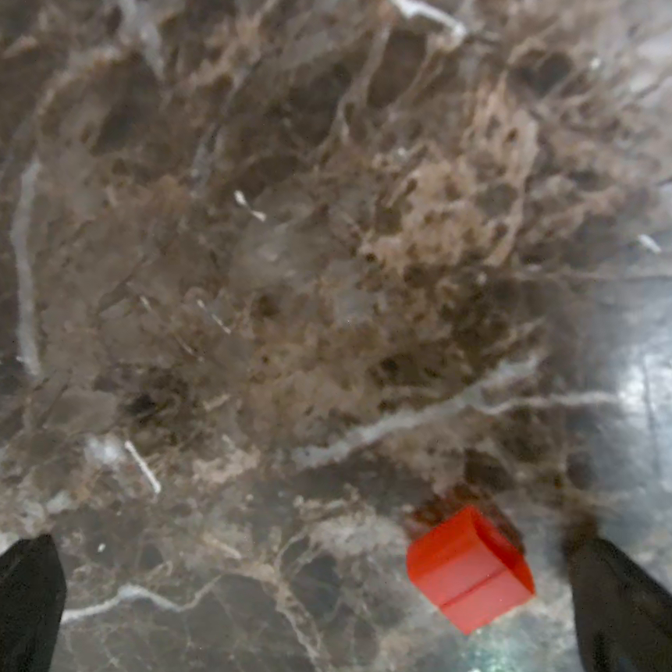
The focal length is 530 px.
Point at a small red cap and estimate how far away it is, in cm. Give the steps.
Pixel: (466, 568)
Endpoints: (436, 605), (505, 537)
Apparent span = √((505 - 436)² + (605 - 537)²) = 97 px
Actual span ≈ 1.7 cm
Distance = focal length × actual span / apparent span = 530 × 1.7 / 97 = 9.3 cm
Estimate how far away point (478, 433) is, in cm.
9.2
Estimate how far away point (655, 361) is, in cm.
8.3
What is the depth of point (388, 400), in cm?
9.4
